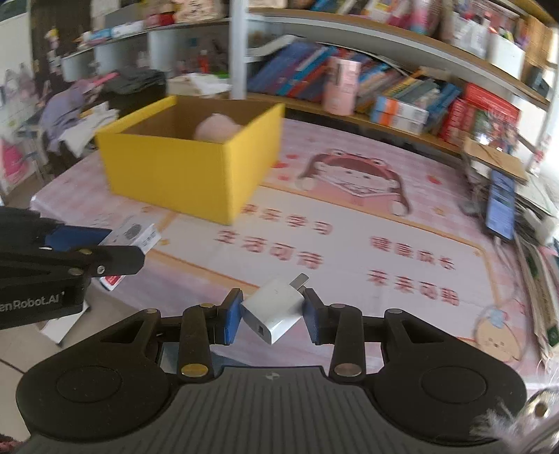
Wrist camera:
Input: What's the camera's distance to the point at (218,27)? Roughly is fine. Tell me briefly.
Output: Somewhere near 821 mm.
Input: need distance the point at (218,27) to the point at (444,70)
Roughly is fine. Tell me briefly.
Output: Just about 876 mm.
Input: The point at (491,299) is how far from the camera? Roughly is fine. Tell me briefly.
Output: Around 274 mm.
